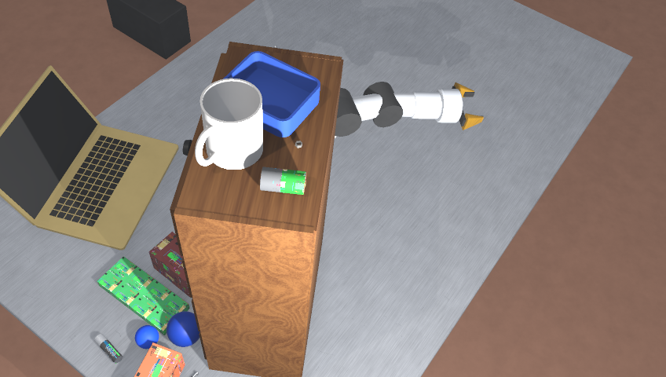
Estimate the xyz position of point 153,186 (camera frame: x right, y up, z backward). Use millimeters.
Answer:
(-446, 5, -1584)

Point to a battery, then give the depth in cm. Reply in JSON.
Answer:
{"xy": [108, 348], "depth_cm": 132.4}

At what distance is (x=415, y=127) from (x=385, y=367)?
0.705m

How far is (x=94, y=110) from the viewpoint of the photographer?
102.96 inches

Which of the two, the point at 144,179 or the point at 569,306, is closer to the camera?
the point at 144,179

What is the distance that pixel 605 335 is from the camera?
7.175 feet

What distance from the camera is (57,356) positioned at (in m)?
2.003

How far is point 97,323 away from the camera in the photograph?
4.517 ft

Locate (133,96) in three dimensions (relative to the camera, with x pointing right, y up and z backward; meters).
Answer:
(-0.556, 0.255, -1.772)

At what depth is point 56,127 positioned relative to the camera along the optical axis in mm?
1557

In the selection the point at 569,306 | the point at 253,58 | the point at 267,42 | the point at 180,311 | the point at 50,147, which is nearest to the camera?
the point at 253,58

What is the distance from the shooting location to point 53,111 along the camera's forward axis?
5.087ft

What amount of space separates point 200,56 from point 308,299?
1087mm

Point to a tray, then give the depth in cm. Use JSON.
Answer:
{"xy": [279, 91], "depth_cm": 101.2}

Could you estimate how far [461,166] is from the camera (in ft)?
5.615

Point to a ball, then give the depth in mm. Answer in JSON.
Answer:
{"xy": [146, 336], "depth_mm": 1318}

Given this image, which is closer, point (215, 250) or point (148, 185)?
point (215, 250)

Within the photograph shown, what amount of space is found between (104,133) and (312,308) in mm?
732

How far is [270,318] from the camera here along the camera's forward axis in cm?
109.7

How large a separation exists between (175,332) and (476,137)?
96.9cm
